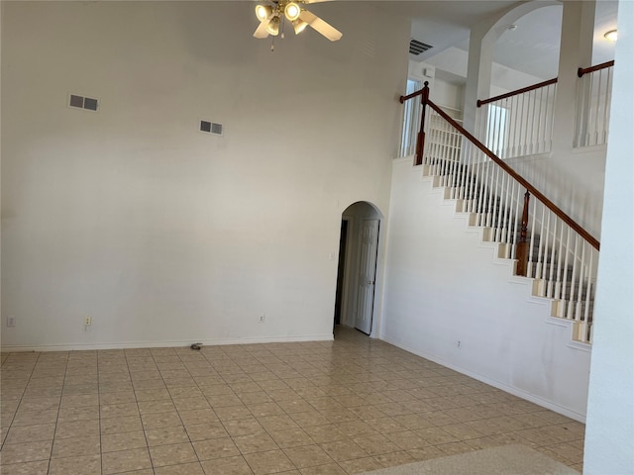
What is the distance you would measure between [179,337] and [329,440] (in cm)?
319

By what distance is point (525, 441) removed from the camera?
3680 millimetres

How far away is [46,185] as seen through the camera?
513 cm

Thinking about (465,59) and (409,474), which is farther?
(465,59)

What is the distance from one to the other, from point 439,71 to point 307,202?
17.4 feet

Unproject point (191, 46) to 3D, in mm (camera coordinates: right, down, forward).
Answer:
(-1740, -2662, 5855)

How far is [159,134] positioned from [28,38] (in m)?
1.77

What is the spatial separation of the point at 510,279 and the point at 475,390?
1.39m

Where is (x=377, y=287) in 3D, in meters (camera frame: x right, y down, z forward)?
(1.07, 0.88, 7.38)

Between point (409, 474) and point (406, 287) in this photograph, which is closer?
point (409, 474)

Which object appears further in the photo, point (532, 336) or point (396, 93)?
point (396, 93)

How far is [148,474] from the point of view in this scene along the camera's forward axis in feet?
9.06

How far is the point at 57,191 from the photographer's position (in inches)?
204

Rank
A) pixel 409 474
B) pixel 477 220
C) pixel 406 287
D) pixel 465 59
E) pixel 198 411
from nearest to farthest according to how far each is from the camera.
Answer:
pixel 409 474
pixel 198 411
pixel 477 220
pixel 406 287
pixel 465 59

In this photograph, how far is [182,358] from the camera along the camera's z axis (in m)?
5.38

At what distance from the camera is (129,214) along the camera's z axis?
18.2ft

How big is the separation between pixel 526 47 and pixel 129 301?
885 centimetres

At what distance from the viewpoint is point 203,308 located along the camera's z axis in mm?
6004

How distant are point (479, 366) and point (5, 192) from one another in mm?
6179

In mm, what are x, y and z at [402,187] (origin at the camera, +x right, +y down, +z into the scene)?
(1451, -847, 7141)

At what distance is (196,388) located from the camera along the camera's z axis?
4402mm

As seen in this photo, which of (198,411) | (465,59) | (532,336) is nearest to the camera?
(198,411)

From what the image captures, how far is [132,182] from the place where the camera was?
5.56 metres
